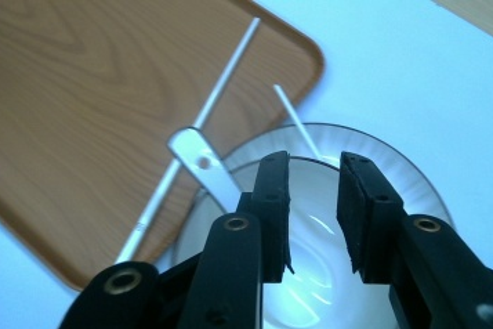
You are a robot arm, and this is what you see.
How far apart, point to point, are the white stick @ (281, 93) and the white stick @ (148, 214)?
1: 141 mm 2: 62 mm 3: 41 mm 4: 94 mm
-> 1
